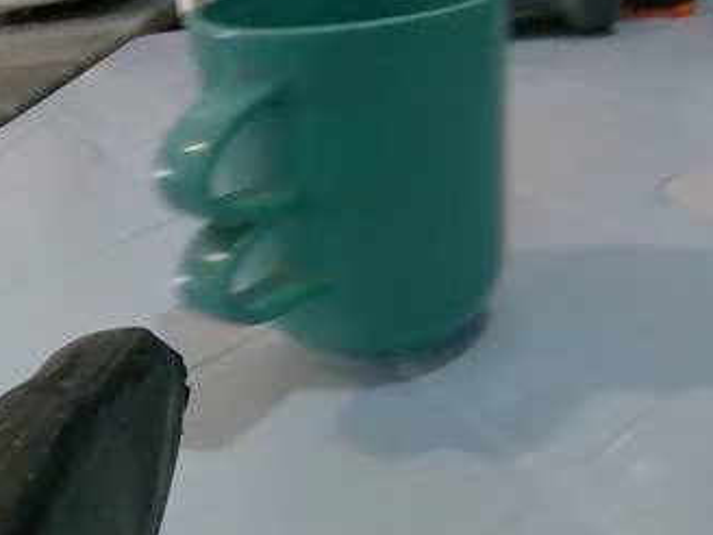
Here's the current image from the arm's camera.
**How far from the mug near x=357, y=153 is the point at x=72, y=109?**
382 mm

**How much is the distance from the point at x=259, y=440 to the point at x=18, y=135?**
347 mm

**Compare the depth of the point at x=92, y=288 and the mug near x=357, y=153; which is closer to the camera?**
The mug near x=357, y=153

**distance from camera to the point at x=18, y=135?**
509 mm

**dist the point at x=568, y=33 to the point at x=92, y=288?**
372 mm

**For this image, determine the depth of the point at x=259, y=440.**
227 mm

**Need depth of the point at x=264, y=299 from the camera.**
218 mm

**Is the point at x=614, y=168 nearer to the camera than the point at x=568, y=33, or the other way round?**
The point at x=614, y=168

